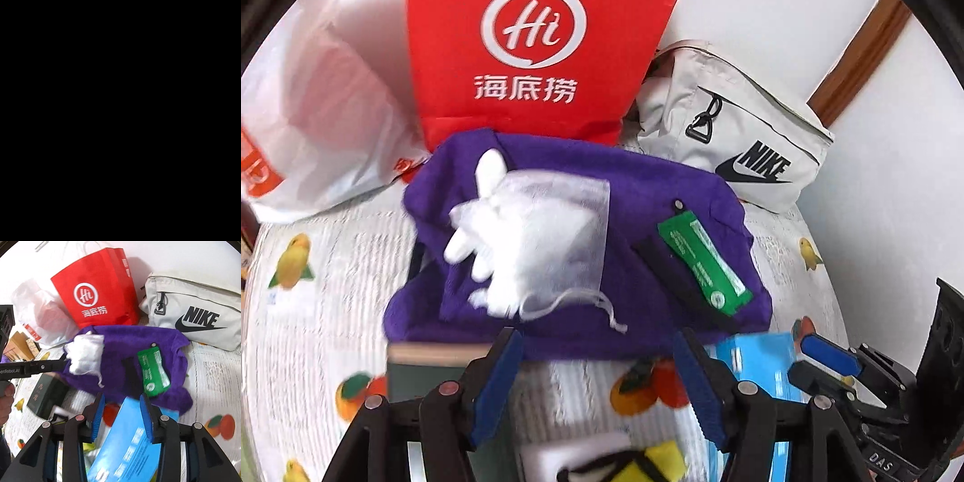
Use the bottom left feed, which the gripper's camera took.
camera range gap the point at 217,397 over the blue box at 129,445 ... 4.2cm.
farther from camera (the point at 89,322 vs the point at 133,288) ... The point at 89,322.
lens-to-point at 58,314 distance ... 37.9cm.
the point at 133,288 ↔ the point at 58,314 distance ... 29.7cm.
the point at 182,297 depth estimate ... 21.5cm.
distance from camera to the point at 181,372 ... 19.9cm.
the point at 35,348 z-depth ... 73.8cm.
